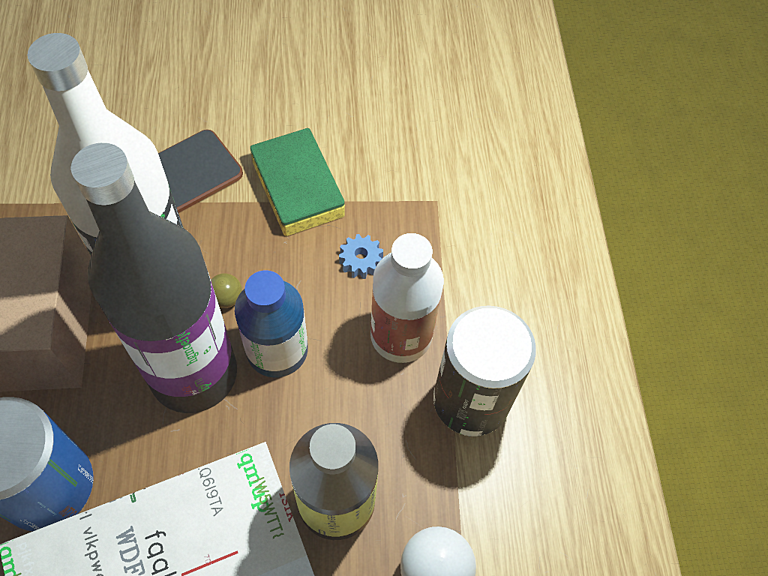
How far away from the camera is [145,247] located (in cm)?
50.7

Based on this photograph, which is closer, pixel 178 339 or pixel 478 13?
pixel 178 339

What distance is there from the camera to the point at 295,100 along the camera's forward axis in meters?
0.864

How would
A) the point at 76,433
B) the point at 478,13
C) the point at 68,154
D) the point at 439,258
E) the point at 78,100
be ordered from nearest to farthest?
the point at 78,100
the point at 68,154
the point at 76,433
the point at 439,258
the point at 478,13

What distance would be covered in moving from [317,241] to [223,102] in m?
0.197

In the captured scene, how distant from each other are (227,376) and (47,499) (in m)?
0.165

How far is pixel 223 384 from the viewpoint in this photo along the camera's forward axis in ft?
2.255

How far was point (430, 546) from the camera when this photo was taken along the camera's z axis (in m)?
0.605

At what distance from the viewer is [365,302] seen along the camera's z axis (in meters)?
0.755

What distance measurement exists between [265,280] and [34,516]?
0.241 metres

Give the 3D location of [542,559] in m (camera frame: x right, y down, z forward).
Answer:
(0.126, 0.215, 0.657)

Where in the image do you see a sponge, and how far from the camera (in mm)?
(297,181), 783 mm

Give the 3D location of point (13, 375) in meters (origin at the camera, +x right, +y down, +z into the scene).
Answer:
(-0.302, 0.071, 0.674)

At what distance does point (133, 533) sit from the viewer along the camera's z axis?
62.3 centimetres

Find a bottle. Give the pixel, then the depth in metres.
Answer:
(334, 480), 0.550 metres

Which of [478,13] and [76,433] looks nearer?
[76,433]

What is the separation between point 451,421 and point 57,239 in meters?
0.356

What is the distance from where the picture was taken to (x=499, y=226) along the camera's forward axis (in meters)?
0.800

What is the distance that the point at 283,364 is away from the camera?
0.697 meters
